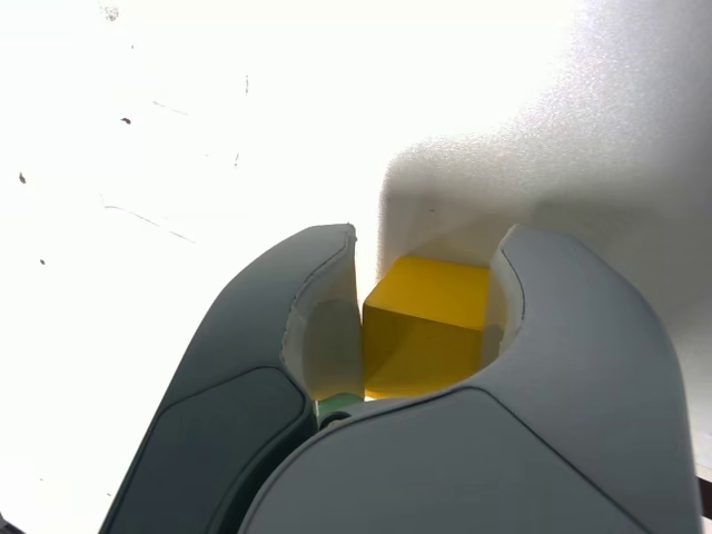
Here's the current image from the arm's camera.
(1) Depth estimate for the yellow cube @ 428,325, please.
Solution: The camera is 0.124 m from the yellow cube @ 428,325.
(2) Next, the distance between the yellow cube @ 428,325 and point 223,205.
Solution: About 0.121 m, straight-line.
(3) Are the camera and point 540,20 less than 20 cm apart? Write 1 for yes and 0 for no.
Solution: 1
